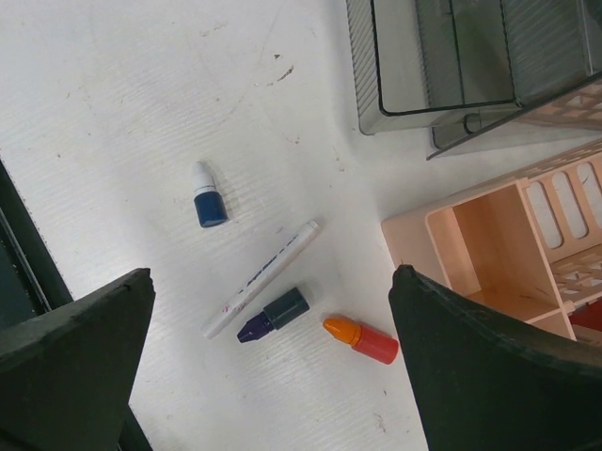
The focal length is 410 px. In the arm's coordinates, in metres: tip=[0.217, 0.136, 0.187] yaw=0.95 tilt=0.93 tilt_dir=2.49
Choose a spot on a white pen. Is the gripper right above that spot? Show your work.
White pen: pixel (287, 254)
Where the gripper would land: (264, 262)
Gap right in the picture ≈ 0.018 m
Gap up in the picture ≈ 0.007 m
Picture right, in the arm's axes = (cos(yaw), sin(yaw)) = (cos(0.95), sin(0.95)) = (0.582, 0.813)
Picture up, in the arm's axes = (-sin(yaw), cos(yaw)) = (-0.813, 0.582)
Move = gap right × picture right + gap up × picture up = 0.018 × (0.582, 0.813) + 0.007 × (-0.813, 0.582) = (0.005, 0.019) m
Target = tip + move = (0.217, 0.136) + (0.005, 0.019) = (0.222, 0.155) m
Distance to move = √(0.005² + 0.019²) = 0.01965 m
Lined up (within 0.02 m)? 0.01965 < 0.02, so yes
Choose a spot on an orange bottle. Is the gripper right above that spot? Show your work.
Orange bottle: pixel (370, 342)
Where the gripper would land: (264, 262)
Gap right in the picture ≈ 0.080 m
Gap up in the picture ≈ -0.061 m
Picture right, in the arm's axes = (cos(yaw), sin(yaw)) = (cos(0.95), sin(0.95)) = (0.582, 0.813)
Picture up, in the arm's axes = (-sin(yaw), cos(yaw)) = (-0.813, 0.582)
Move = gap right × picture right + gap up × picture up = 0.080 × (0.582, 0.813) + (-0.061) × (-0.813, 0.582) = (0.096, 0.030) m
Target = tip + move = (0.217, 0.136) + (0.096, 0.030) = (0.313, 0.166) m
Distance to move = √(0.096² + 0.030²) = 0.101 m
Lined up (within 0.02 m)? 0.101 ≥ 0.02, so no
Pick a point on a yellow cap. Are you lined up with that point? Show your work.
Yellow cap: pixel (345, 329)
Where the gripper would land: (264, 262)
Gap right in the picture ≈ 0.062 m
Gap up in the picture ≈ -0.050 m
Picture right, in the arm's axes = (cos(yaw), sin(yaw)) = (cos(0.95), sin(0.95)) = (0.582, 0.813)
Picture up, in the arm's axes = (-sin(yaw), cos(yaw)) = (-0.813, 0.582)
Move = gap right × picture right + gap up × picture up = 0.062 × (0.582, 0.813) + (-0.050) × (-0.813, 0.582) = (0.077, 0.021) m
Target = tip + move = (0.217, 0.136) + (0.077, 0.021) = (0.294, 0.157) m
Distance to move = √(0.077² + 0.021²) = 0.080 m
Lined up (within 0.02 m)? 0.080 ≥ 0.02, so no
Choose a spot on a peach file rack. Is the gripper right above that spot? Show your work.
Peach file rack: pixel (533, 241)
Where the gripper would land: (264, 262)
Gap right in the picture ≈ 0.164 m
Gap up in the picture ≈ 0.015 m
Picture right, in the arm's axes = (cos(yaw), sin(yaw)) = (cos(0.95), sin(0.95)) = (0.582, 0.813)
Picture up, in the arm's axes = (-sin(yaw), cos(yaw)) = (-0.813, 0.582)
Move = gap right × picture right + gap up × picture up = 0.164 × (0.582, 0.813) + 0.015 × (-0.813, 0.582) = (0.083, 0.142) m
Target = tip + move = (0.217, 0.136) + (0.083, 0.142) = (0.300, 0.278) m
Distance to move = √(0.083² + 0.142²) = 0.164 m
Lined up (within 0.02 m)? 0.164 ≥ 0.02, so no
